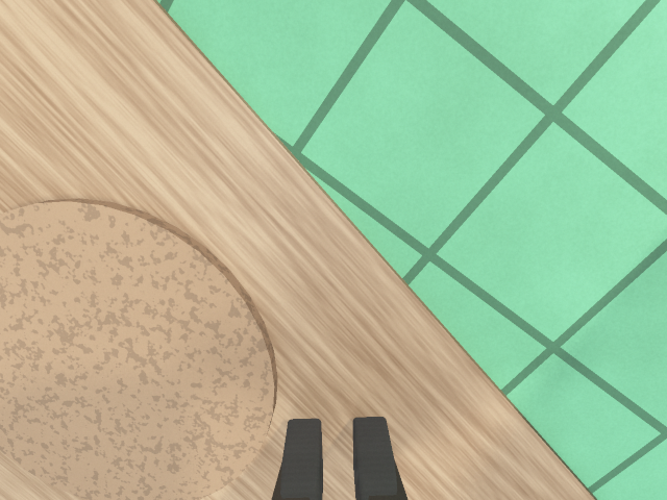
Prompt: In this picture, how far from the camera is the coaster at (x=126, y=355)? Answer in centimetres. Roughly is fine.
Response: I'd say 11 centimetres.

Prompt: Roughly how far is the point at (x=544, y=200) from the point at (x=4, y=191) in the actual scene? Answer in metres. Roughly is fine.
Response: approx 0.13 metres

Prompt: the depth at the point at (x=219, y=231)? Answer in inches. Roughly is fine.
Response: Maybe 4 inches.

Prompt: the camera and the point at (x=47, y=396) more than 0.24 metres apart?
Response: no

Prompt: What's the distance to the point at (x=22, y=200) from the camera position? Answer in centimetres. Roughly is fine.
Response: It's roughly 11 centimetres from the lens.

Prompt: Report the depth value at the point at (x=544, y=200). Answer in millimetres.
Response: Maybe 96 millimetres.

